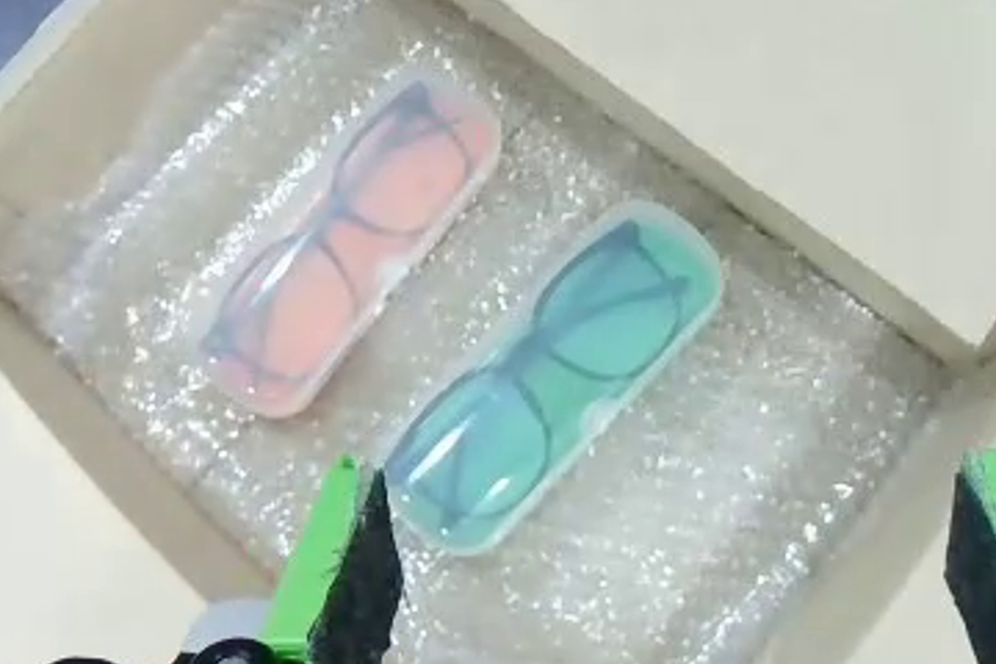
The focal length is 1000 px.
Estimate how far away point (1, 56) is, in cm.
147.7
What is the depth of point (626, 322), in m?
0.39
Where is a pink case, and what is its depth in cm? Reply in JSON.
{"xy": [349, 242], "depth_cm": 43.2}
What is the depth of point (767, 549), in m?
0.39
